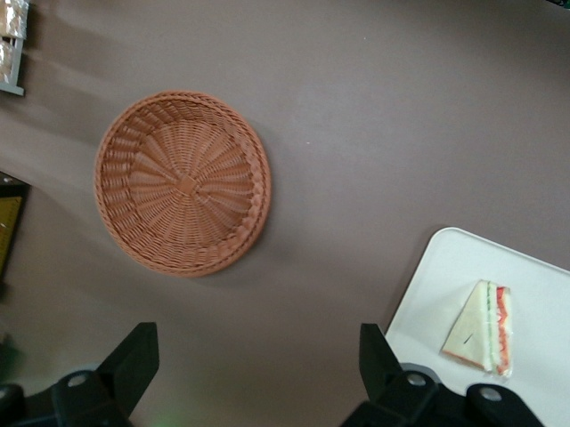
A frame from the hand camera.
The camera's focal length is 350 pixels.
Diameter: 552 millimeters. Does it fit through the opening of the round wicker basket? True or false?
False

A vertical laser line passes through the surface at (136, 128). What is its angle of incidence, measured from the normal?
~56°

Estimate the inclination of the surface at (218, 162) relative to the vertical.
~89°

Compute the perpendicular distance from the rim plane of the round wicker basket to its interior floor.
~42 millimeters

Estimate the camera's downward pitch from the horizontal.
~81°

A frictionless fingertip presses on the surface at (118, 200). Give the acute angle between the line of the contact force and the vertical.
~54°

